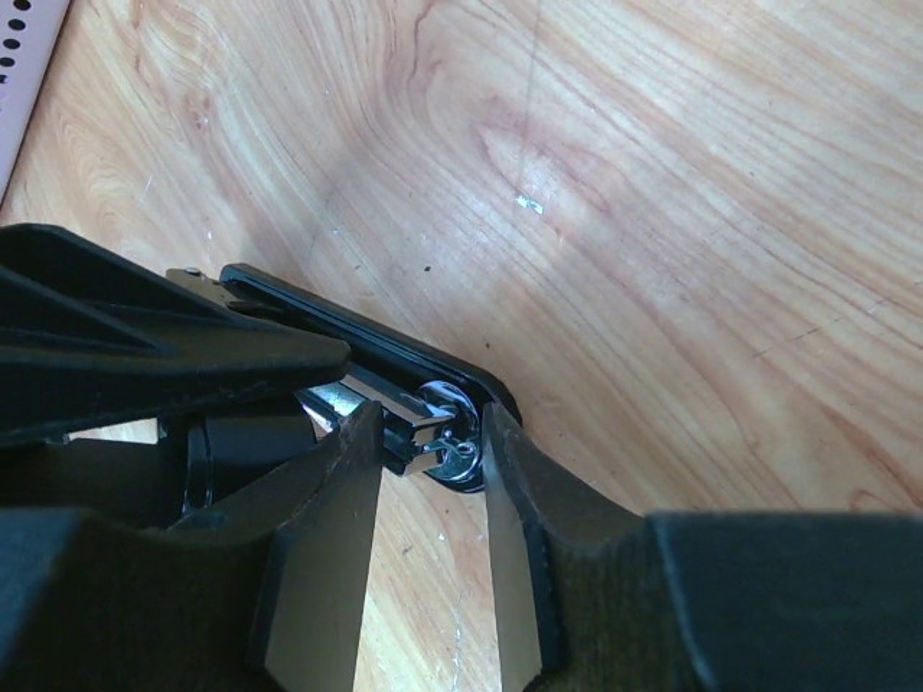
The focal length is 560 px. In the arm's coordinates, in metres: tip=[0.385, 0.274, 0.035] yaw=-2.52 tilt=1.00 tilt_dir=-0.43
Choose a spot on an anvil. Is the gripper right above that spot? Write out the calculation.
Anvil: pixel (465, 450)
Going straight down, the gripper lands at: (434, 415)
Gap right in the picture ≈ 0.001 m
Gap up in the picture ≈ -0.012 m
Picture right, in the arm's axes = (cos(yaw), sin(yaw)) = (cos(-2.52), sin(-2.52)) = (-0.813, -0.582)
Picture up, in the arm's axes = (-sin(yaw), cos(yaw)) = (0.582, -0.813)
Move = gap right * picture right + gap up * picture up = 0.001 * (-0.813, -0.582) + (-0.012) * (0.582, -0.813) = (-0.008, 0.009) m
Goal = tip + move = (0.385, 0.274) + (-0.008, 0.009) = (0.377, 0.283) m
Distance to move = sqrt((-0.008)^2 + 0.009^2) = 0.012 m
Lined up (within 0.02 m)? 0.012 < 0.02, so yes
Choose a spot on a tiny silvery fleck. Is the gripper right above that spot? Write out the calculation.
Tiny silvery fleck: pixel (530, 203)
Going straight down, the gripper lands at: (434, 415)
Gap right in the picture ≈ 0.018 m
Gap up in the picture ≈ 0.056 m
Picture right, in the arm's axes = (cos(yaw), sin(yaw)) = (cos(-2.52), sin(-2.52)) = (-0.813, -0.582)
Picture up, in the arm's axes = (-sin(yaw), cos(yaw)) = (0.582, -0.813)
Move = gap right * picture right + gap up * picture up = 0.018 * (-0.813, -0.582) + 0.056 * (0.582, -0.813) = (0.018, -0.056) m
Goal = tip + move = (0.385, 0.274) + (0.018, -0.056) = (0.403, 0.218) m
Distance to move = sqrt(0.018^2 + (-0.056)^2) = 0.059 m
Lined up (within 0.02 m)? 0.059 >= 0.02, so no
